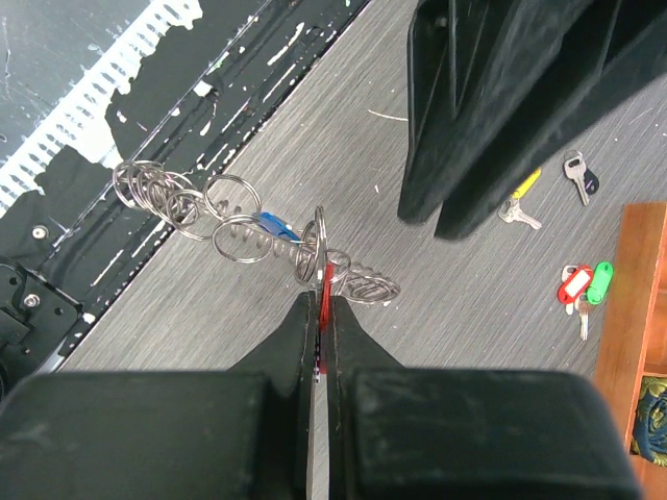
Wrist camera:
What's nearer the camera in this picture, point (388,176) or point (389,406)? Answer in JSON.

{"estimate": "point (389,406)"}

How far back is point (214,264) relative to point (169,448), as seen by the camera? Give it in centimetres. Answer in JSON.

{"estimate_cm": 32.8}

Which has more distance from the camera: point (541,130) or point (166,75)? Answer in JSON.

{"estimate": "point (166,75)"}

